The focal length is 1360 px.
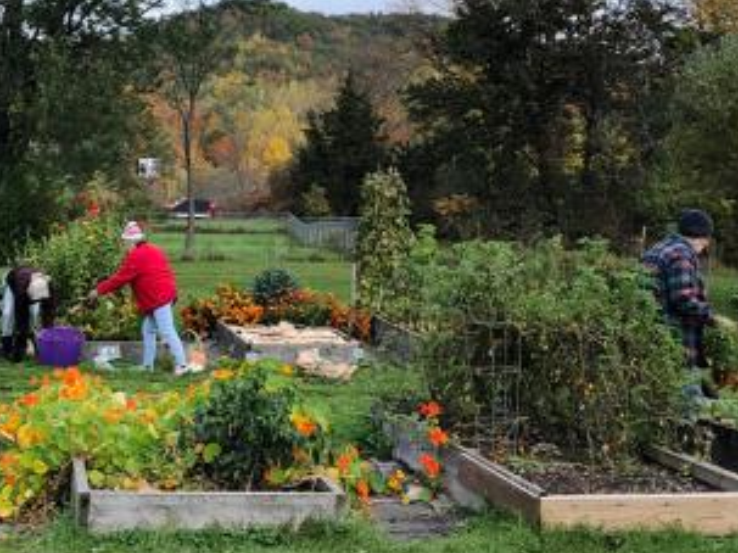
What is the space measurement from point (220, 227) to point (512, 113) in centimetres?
2824

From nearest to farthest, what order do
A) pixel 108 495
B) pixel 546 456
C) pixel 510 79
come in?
pixel 108 495, pixel 546 456, pixel 510 79

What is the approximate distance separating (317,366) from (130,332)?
264 centimetres

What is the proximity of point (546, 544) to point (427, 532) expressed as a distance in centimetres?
80

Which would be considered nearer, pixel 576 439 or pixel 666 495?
pixel 666 495

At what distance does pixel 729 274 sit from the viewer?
28.0 meters

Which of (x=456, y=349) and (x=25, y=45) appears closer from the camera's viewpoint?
(x=456, y=349)

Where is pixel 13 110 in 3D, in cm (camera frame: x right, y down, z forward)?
(-843, -394, 3322)

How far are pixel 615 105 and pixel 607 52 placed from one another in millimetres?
1233

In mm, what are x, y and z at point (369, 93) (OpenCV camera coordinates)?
(19, -8385, 62783)

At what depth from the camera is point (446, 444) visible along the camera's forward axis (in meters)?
7.64

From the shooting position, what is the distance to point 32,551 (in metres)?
5.90

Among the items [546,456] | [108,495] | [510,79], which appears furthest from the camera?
[510,79]

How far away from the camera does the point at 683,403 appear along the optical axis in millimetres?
7748

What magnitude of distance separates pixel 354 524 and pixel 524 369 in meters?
1.96

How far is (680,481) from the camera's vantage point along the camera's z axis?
706 centimetres

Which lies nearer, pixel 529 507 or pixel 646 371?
pixel 529 507

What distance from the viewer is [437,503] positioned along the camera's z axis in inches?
290

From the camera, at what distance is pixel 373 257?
633 inches

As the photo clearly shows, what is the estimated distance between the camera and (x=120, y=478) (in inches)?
261

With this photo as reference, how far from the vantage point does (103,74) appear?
3357 centimetres

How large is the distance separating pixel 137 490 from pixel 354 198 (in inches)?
1938

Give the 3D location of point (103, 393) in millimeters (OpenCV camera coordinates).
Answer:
(-1389, 615, 7280)
